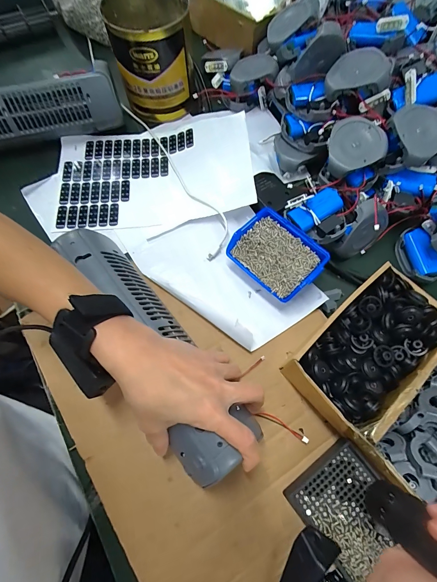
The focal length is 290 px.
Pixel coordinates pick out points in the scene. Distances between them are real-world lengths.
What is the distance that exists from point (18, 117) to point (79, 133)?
0.248 ft

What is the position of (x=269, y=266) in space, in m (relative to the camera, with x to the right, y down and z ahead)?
(0.065, -0.029, 0.368)

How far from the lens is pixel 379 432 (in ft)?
0.827

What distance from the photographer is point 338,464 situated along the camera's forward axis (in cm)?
29.0

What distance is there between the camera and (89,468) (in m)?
0.306

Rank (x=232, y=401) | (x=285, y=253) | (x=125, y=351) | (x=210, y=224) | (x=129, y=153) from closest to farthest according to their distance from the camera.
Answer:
(x=125, y=351) → (x=232, y=401) → (x=285, y=253) → (x=210, y=224) → (x=129, y=153)

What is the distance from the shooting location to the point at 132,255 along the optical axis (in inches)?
16.29

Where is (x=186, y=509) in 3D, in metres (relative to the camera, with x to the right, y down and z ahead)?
(-0.033, 0.230, 0.288)

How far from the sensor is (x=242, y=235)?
37.8cm

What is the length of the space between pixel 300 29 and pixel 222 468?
61.3 cm

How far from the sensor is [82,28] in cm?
53.1

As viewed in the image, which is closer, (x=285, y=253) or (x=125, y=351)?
(x=125, y=351)

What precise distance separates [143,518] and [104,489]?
5.1 cm

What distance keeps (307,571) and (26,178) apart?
605mm

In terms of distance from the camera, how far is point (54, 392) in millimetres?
338

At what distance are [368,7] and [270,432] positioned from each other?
620 mm

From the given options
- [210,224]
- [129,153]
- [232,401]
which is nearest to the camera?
[232,401]

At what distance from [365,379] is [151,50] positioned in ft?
1.611

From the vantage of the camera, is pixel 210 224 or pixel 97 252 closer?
pixel 97 252

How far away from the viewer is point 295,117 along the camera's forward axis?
44.1 centimetres

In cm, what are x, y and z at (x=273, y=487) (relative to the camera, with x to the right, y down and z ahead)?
(6.0, 21.3, 29.5)

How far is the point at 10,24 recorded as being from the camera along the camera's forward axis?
21.19 inches

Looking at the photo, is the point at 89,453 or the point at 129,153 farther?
the point at 129,153
